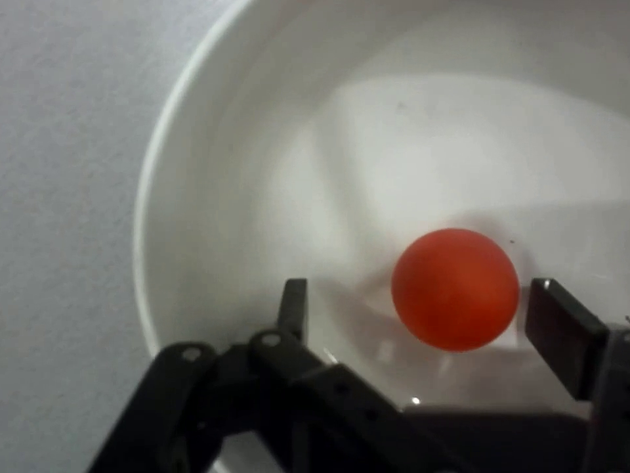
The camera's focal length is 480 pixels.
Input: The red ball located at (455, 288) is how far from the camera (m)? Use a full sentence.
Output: In camera coordinates, the red ball located at (455, 288) has a depth of 0.146 metres.
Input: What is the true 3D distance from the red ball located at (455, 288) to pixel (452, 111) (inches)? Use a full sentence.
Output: distance from the red ball located at (455, 288) to pixel (452, 111) is roughly 2.3 inches
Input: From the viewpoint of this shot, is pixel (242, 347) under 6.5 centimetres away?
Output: No.
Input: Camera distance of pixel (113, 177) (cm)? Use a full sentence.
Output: Pixel (113, 177) is at a depth of 20.3 centimetres.
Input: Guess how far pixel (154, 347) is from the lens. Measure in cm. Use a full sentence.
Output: The estimated depth of pixel (154, 347) from the camera is 13.3 centimetres.
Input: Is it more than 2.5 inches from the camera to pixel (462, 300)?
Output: Yes.
